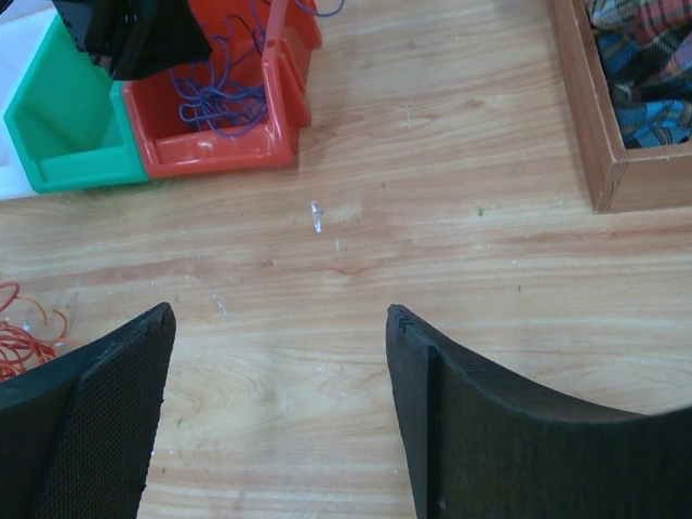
Input: How far back from the lens is the surface at column 22, row 407? Give it in cm.
Output: 6.4
Input: Distance between the surface at column 22, row 407 and the surface at column 351, row 227 please
Give it in cm.
Output: 25.9
Input: Assess if the surface at column 58, row 491 is at a larger distance from the camera than the surface at column 351, row 227.
Output: no
Input: What distance separates the surface at column 631, row 103 from the camera? Give it in cm.
Output: 24.1
Input: nearer the camera? the surface at column 438, row 35 or the surface at column 1, row 440
Output: surface at column 1, row 440
